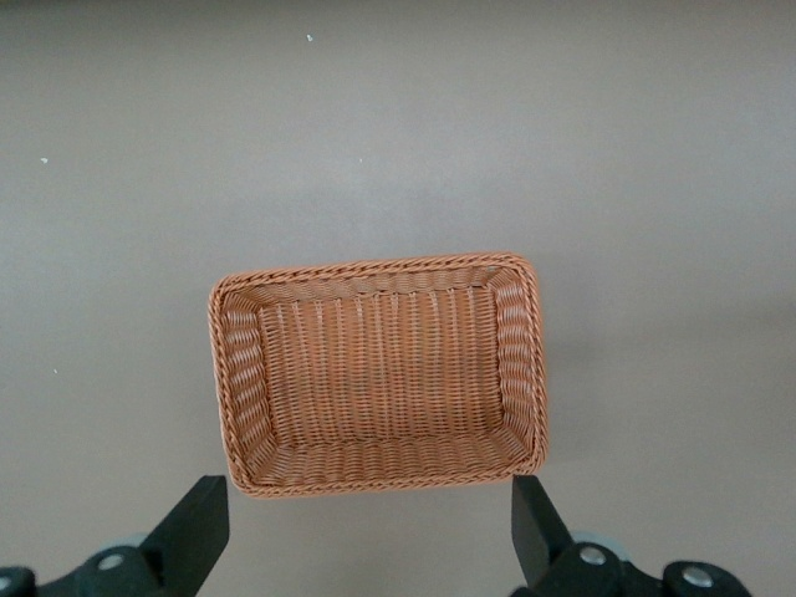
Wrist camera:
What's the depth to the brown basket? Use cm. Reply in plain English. Roughly 56.0 centimetres.
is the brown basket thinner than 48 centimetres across yes
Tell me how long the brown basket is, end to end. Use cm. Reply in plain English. I'd say 33.7 centimetres.
